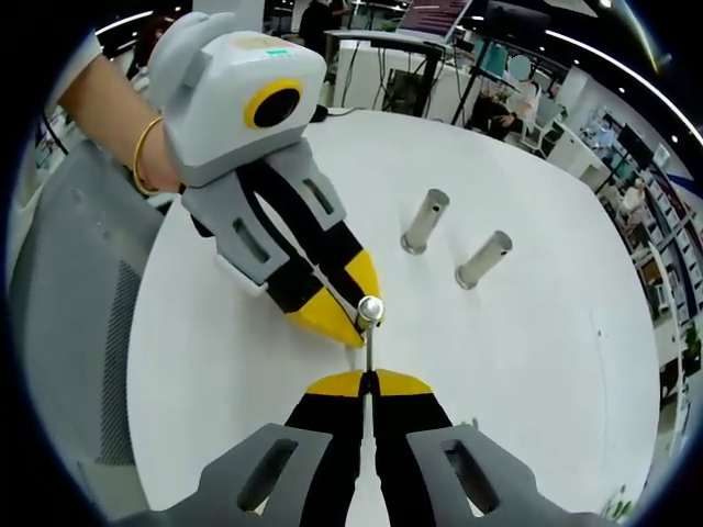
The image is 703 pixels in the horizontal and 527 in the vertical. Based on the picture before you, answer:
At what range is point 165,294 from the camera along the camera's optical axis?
154 millimetres

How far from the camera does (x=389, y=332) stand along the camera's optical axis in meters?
0.174

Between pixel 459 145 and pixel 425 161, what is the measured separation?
0.130 metres

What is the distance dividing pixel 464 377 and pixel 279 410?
0.470ft

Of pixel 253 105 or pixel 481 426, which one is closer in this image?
pixel 253 105

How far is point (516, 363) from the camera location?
0.172 m

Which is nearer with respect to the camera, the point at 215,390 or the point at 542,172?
the point at 215,390

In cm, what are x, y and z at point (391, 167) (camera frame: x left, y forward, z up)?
(-3.8, 28.2, 13.2)

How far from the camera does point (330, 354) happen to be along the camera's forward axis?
159 mm

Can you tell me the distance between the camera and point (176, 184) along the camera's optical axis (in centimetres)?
11.4

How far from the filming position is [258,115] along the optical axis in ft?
0.229

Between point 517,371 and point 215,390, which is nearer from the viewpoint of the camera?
point 215,390

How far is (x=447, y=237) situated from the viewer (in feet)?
0.770

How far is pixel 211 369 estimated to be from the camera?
5.33 inches

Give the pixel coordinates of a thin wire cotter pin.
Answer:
[368,354]

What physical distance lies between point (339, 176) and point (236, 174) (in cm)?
17.2

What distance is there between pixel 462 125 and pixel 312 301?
2155 millimetres

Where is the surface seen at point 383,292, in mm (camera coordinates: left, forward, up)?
(-18, 191, -20)
